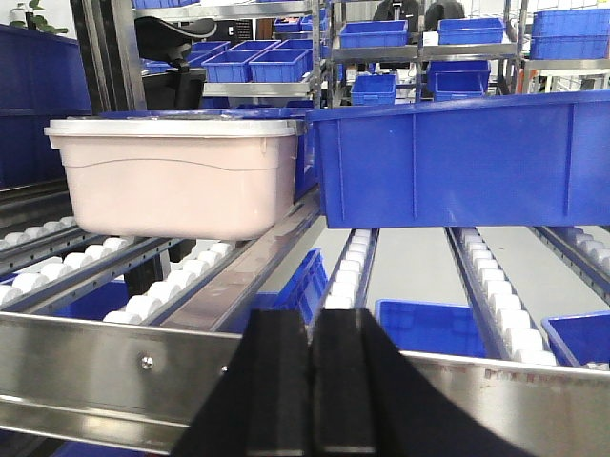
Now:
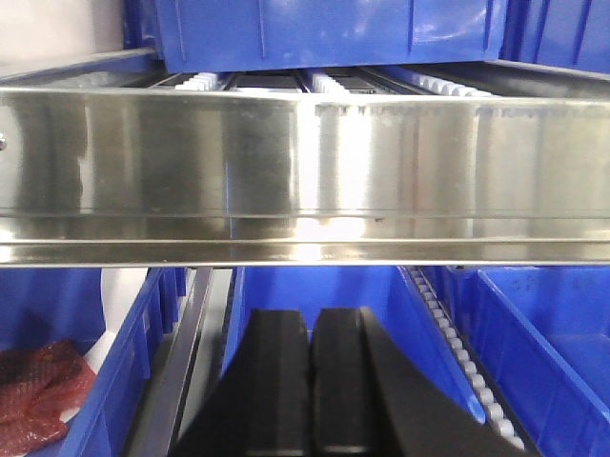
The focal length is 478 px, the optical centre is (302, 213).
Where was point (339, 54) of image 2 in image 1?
[491, 213]
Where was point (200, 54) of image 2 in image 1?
[358, 214]
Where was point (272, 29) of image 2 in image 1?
[424, 194]
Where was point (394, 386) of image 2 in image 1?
on the gripper
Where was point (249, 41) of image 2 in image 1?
[402, 203]
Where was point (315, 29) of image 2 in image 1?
[466, 192]
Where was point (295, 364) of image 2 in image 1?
on the gripper
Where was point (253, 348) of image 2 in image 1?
on the gripper
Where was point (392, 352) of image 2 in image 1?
on the gripper
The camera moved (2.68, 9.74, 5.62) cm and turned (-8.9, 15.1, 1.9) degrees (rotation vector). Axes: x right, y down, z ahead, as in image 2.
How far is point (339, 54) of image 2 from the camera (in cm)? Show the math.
In image 1: (491, 213)
Lens distortion: small
Corrected for the turn = (491, 213) rotated by (8.9, -15.1, -1.9) degrees = (356, 136)
Parallax in y = 136 - 54 = 82 px
Pixels from centre = 136 - 213 = -77 px
Depth = (focal length × move down - pixels from centre × move ahead) / parallax = (478 × 9.74 - (-77) × 5.62) / 82 = (4655.72 - (-432.74)) / 82 = 5088.46 / 82 = 62.1 cm
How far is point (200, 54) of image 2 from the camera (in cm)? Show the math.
In image 1: (358, 214)
Lens distortion: small
Corrected for the turn = (358, 214) rotated by (8.9, -15.1, -1.9) degrees = (230, 139)
Parallax in y = 139 - 54 = 85 px
Pixels from centre = 139 - 213 = -74 px
Depth = (focal length × move down - pixels from centre × move ahead) / parallax = (478 × 9.74 - (-74) × 5.62) / 85 = (4655.72 - (-415.88)) / 85 = 5071.6 / 85 = 59.7 cm
